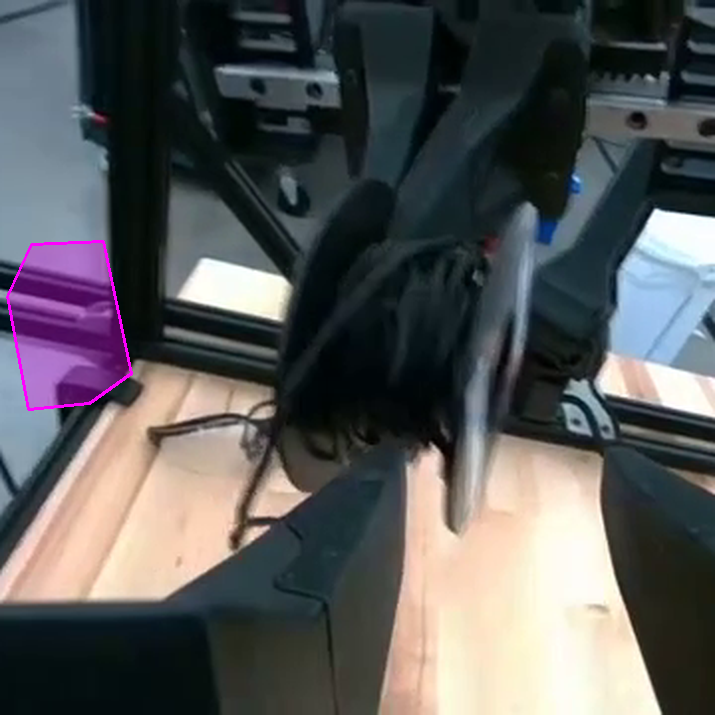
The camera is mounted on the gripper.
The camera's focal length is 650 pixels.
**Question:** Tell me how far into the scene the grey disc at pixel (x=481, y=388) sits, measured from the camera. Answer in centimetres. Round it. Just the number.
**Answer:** 12

